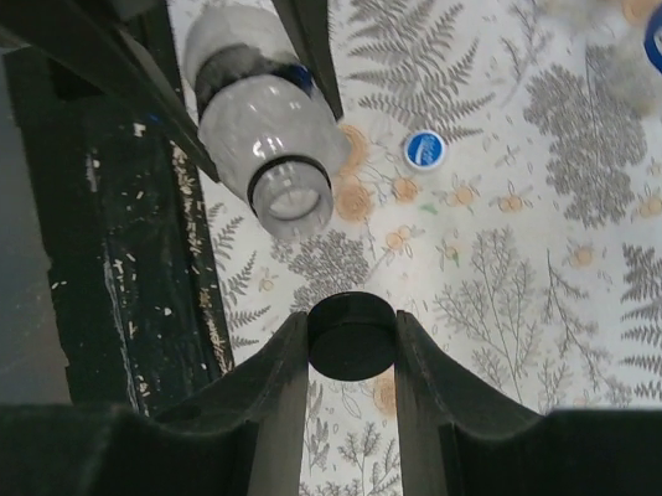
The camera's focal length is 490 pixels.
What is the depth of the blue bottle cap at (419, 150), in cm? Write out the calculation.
Actual size ~ 2.9 cm
Edge pixels: (404, 150), (445, 150)
Size in pixels = 445 - 404 = 41 px
Depth = focal length * actual size / size in pixels = 490 * 2.9 / 41 = 34.7 cm
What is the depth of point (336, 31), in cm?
37.1
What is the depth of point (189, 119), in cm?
19.8
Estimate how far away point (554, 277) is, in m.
0.35
